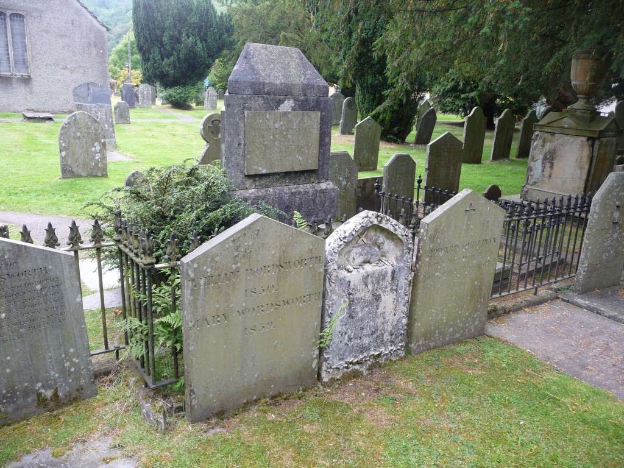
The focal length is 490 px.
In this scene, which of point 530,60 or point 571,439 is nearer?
point 571,439

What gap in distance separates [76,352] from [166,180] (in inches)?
92.7

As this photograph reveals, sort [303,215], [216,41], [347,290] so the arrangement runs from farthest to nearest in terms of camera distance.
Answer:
1. [216,41]
2. [303,215]
3. [347,290]

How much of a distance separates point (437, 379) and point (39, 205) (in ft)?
28.5

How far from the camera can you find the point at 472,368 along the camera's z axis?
454 centimetres

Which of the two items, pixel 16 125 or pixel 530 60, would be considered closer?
pixel 530 60

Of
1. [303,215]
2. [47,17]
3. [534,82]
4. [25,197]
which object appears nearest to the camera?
[303,215]

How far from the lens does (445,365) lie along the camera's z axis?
455cm

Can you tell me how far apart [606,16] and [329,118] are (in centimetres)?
508

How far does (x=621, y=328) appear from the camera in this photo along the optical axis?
544cm

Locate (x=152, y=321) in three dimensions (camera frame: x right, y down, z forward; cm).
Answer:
(-119, 65, 368)

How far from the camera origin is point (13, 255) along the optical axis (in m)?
3.27

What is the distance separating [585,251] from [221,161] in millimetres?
4715

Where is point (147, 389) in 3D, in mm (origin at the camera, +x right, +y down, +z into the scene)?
(-1265, 1199, 3809)

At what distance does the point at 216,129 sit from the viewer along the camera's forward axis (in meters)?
9.92

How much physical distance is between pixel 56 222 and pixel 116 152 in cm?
837

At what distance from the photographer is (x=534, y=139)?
1015cm

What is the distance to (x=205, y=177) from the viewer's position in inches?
221

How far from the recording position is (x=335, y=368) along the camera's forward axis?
4.22 meters

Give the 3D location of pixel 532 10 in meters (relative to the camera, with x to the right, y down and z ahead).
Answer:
(3.34, -3.39, 7.50)

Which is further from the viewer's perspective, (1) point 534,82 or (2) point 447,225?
(1) point 534,82

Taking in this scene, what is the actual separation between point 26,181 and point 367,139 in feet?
30.5

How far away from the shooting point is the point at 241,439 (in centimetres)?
343
